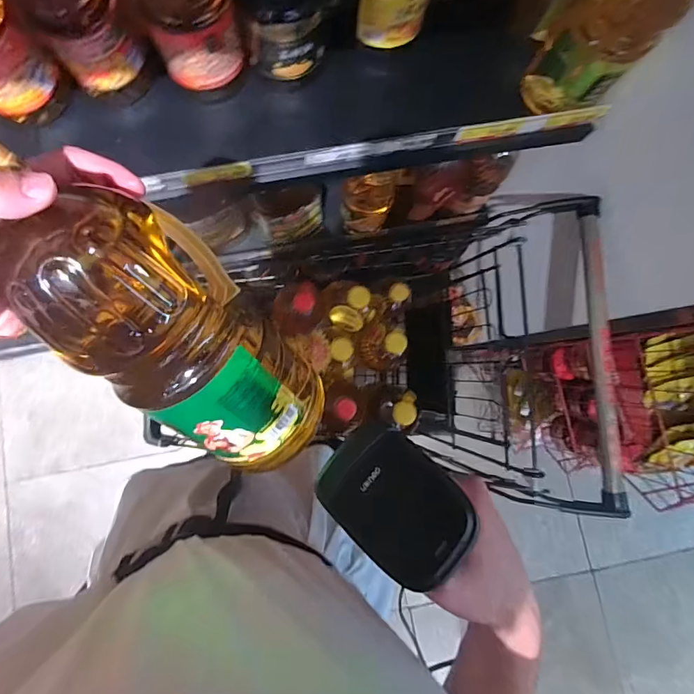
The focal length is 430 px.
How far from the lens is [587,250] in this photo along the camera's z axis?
0.67 meters

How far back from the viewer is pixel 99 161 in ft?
0.79

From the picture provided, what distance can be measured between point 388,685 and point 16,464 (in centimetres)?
151.1

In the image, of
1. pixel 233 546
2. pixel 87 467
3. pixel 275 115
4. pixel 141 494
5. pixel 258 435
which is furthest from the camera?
pixel 87 467

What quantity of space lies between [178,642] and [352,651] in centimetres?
10.5

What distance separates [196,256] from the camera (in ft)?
1.00

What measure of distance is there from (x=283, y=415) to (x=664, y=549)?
1528mm

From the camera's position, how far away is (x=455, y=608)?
1.002 feet

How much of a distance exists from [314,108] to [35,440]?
1.37 metres

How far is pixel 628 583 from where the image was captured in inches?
55.83

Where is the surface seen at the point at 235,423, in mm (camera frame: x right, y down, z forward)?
(-79, 51, 307)

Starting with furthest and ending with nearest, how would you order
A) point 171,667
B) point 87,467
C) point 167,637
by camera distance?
point 87,467 → point 167,637 → point 171,667

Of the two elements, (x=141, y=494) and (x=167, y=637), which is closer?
(x=167, y=637)

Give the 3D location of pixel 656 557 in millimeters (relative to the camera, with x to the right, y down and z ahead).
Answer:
(903, 605, 1398)

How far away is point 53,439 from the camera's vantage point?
4.500 feet

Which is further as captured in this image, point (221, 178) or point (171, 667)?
point (221, 178)

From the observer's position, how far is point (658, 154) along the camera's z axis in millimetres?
560

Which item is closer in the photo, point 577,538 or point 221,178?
point 221,178

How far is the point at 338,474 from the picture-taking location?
0.29 meters

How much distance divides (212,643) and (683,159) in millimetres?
689

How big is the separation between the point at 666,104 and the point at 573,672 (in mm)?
1575

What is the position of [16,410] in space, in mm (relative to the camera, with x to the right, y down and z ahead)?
(-1052, 191, 1358)

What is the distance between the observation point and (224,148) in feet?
1.98
